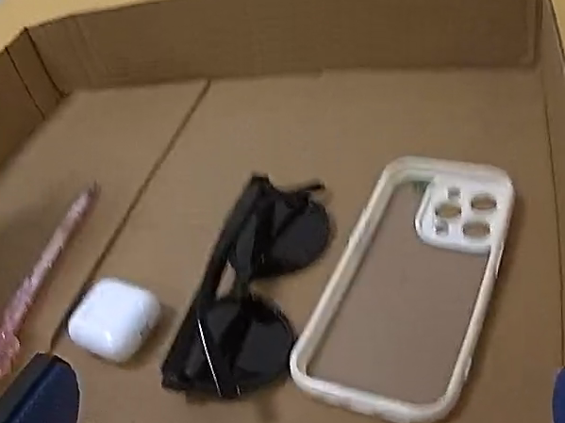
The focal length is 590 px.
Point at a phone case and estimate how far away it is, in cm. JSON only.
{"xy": [386, 346], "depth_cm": 25.0}
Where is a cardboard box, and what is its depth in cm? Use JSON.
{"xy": [160, 104], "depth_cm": 45.0}
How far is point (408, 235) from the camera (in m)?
0.297
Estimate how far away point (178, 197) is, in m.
0.355
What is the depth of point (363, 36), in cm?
40.6
